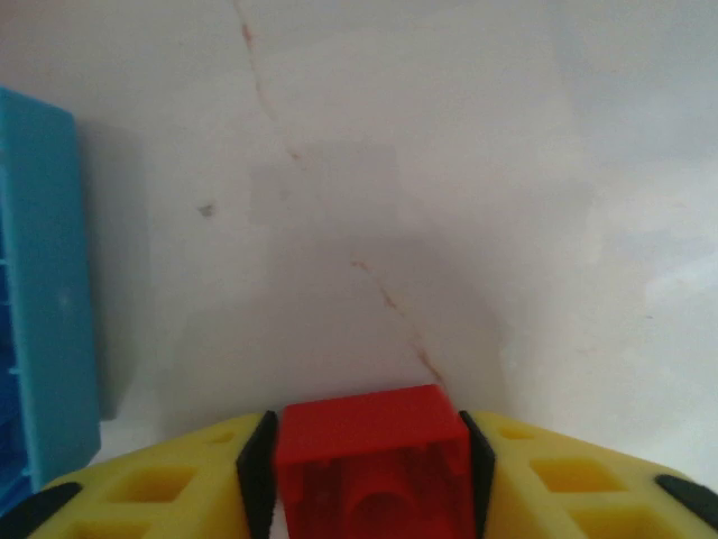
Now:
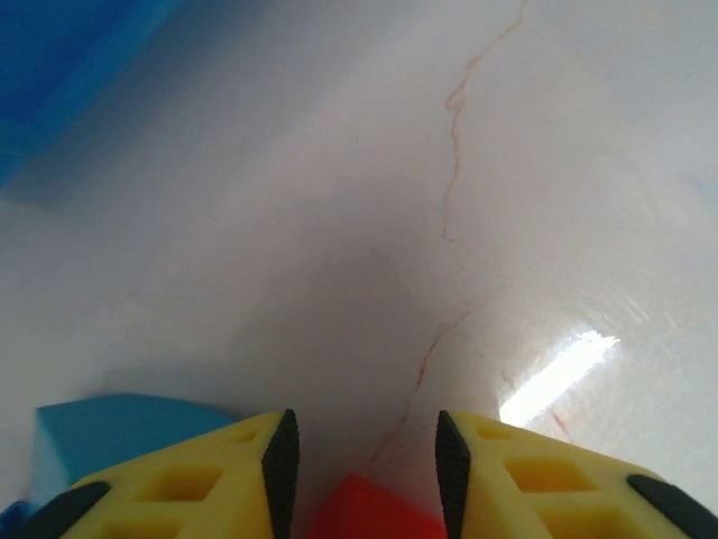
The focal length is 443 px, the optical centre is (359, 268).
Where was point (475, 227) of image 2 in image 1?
out of view
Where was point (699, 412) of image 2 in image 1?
[411, 99]
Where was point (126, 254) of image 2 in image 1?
out of view
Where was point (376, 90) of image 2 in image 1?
out of view
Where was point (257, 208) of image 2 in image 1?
out of view
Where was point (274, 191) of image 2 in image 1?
out of view
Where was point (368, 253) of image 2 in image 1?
out of view
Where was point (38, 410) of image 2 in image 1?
out of view
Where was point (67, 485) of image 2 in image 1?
on the gripper
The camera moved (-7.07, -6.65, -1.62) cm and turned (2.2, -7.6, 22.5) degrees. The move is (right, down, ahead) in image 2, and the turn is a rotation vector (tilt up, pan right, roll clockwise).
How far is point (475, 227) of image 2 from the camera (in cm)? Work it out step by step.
In image 1: out of view, so can't triangulate
Depth by eye ≈ 9.7 cm
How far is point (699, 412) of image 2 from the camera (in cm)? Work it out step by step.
In image 1: (411, 99)
Lens distortion: small
With the camera's turn undone = (411, 99) rotated by (-2.2, 7.6, -22.5) degrees = (403, 97)
Shift in y = 97 - 412 = -315 px
Pixels from centre = 97 - 268 = -171 px
Depth = (focal length · move down - pixels from centre · move ahead) / shift = (443 · (-6.65) - (-171) · (-1.62)) / (-315) = (-2945.95 - 277.02) / (-315) = -3222.97 / (-315) = 10.2 cm
